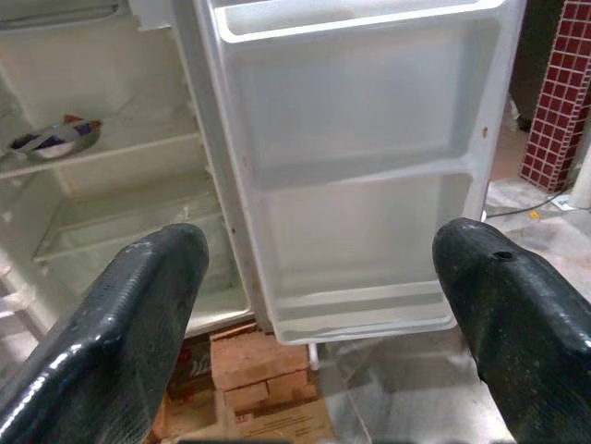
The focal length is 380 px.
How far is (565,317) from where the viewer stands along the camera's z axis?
0.060 m

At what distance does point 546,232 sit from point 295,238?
3.651 feet

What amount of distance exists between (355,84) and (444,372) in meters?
0.767

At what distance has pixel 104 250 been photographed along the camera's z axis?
799 millimetres

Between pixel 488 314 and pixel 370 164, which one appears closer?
pixel 488 314

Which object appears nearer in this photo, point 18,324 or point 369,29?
point 369,29

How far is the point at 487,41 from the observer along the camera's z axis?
448mm

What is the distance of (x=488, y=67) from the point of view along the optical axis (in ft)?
1.519

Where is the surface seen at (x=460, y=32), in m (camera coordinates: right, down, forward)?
(0.201, -0.231, 0.458)

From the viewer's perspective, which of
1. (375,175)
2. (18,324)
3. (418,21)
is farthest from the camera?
(18,324)

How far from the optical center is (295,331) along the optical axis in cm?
72.9

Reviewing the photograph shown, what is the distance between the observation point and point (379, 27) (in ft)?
1.398

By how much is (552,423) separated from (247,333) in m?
0.871

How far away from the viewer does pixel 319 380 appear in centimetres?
95.4

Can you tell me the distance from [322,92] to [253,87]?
94 mm

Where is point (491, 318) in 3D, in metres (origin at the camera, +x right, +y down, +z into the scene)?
(0.039, 0.020, 0.075)

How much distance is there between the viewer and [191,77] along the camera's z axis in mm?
524

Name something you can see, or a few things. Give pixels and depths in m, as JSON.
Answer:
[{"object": "small dish", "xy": [52, 139], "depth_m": 0.690}]
